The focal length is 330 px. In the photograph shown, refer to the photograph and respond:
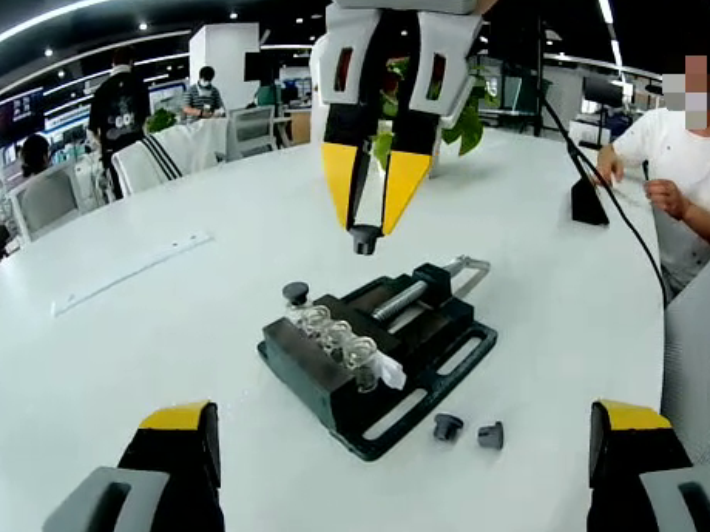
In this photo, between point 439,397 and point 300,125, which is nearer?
point 439,397

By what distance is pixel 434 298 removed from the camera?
0.874ft

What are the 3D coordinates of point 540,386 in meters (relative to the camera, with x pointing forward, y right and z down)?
(0.203, 0.136, 0.091)

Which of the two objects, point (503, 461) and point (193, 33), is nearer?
point (503, 461)

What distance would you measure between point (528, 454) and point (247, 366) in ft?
0.712

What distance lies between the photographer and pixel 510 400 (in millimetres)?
197

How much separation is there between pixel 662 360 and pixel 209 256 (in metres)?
0.550

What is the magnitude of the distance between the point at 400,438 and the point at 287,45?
21.749ft

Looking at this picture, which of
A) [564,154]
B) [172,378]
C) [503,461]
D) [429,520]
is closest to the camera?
[429,520]

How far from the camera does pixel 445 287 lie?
266mm

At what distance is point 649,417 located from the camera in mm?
62

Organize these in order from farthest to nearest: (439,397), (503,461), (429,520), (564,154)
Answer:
(564,154), (439,397), (503,461), (429,520)

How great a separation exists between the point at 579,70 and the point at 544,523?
21.254ft

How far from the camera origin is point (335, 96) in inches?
6.33

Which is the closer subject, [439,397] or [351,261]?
[439,397]

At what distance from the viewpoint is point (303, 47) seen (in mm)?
5233

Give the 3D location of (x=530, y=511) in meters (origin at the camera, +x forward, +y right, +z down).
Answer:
(0.123, 0.091, 0.138)

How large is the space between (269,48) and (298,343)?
647.9 centimetres

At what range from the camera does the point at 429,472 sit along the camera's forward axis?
16.0 centimetres

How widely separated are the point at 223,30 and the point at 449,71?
6.001m

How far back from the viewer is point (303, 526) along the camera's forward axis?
134mm

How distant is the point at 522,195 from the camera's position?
595mm

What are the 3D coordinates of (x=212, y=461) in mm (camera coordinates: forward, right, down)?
(79, -45, 58)
